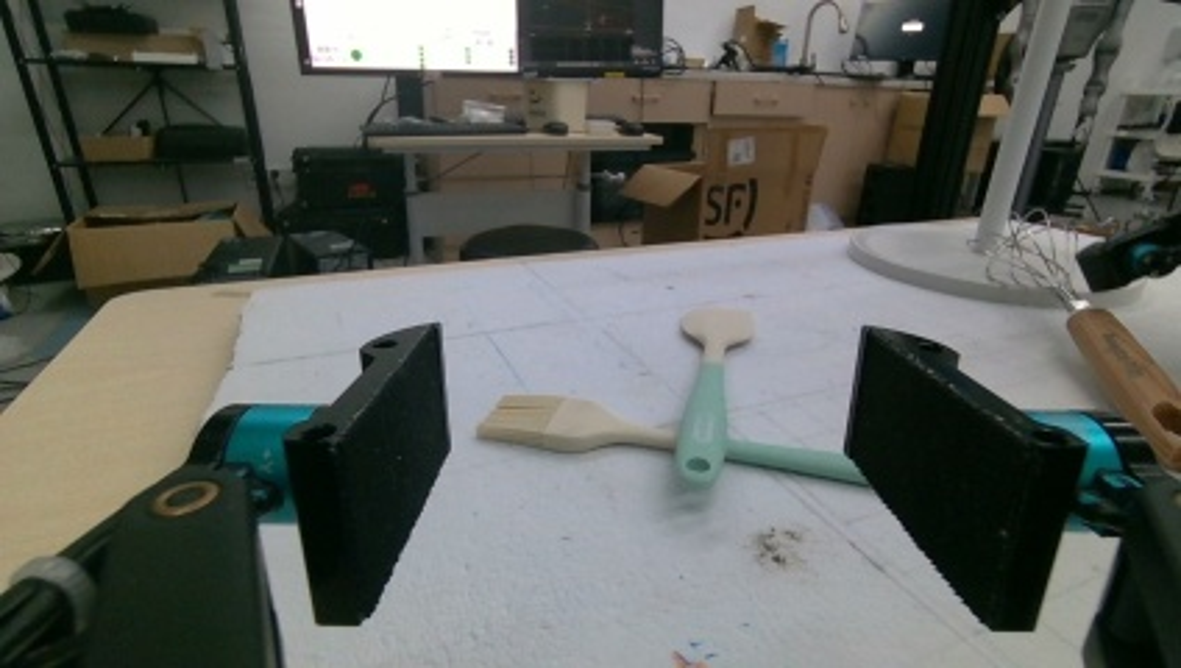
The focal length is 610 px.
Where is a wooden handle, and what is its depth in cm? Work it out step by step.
Position in the image: (1143, 391)
Edges: (1115, 401), (1156, 368)
Size in the image = sqrt((1156 - 1115)**2 + (401 - 368)**2) = 53 px
True size ~ 2.3 cm
Depth = focal length * true size / size in the image = 610 * 2.3 / 53 = 26.5 cm
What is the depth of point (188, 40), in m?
2.38
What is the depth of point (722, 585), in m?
0.18
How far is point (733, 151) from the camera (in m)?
1.82
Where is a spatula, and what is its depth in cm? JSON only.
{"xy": [720, 327], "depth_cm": 36.0}
